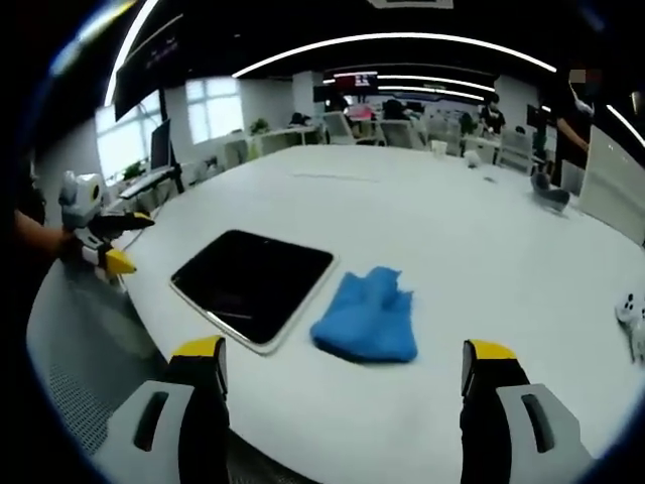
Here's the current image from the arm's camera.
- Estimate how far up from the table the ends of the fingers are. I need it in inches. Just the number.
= 2.5
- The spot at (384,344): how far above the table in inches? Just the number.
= 0.6
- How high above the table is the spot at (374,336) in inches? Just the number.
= 0.7
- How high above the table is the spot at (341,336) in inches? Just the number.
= 0.7
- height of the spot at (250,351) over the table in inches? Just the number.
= 0.0
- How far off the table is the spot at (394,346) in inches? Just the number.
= 0.6
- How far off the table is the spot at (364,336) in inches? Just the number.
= 0.8
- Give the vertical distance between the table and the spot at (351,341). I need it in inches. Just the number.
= 0.7
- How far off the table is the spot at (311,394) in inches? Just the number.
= 0.0
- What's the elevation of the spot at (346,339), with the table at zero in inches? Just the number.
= 0.7
